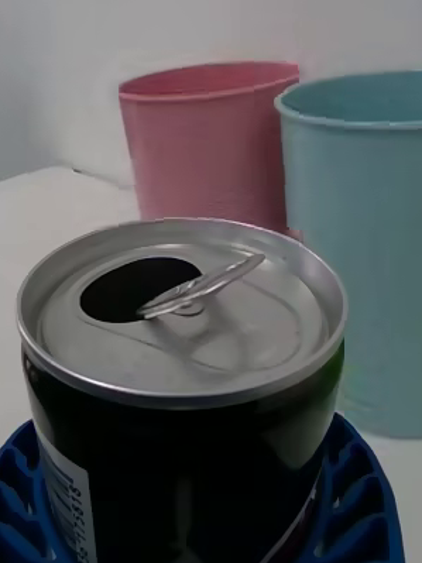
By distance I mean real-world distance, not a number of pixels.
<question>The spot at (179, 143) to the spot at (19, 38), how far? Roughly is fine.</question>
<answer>28 inches.</answer>
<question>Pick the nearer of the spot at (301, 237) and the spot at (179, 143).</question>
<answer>The spot at (301, 237).</answer>
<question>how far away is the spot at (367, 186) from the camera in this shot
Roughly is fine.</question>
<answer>12 inches.</answer>
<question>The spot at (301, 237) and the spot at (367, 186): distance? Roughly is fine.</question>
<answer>3 inches.</answer>
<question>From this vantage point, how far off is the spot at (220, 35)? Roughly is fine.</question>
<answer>24 inches.</answer>
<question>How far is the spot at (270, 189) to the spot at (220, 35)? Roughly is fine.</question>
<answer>10 inches.</answer>
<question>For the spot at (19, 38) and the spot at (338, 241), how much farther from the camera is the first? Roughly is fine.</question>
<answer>24 inches.</answer>
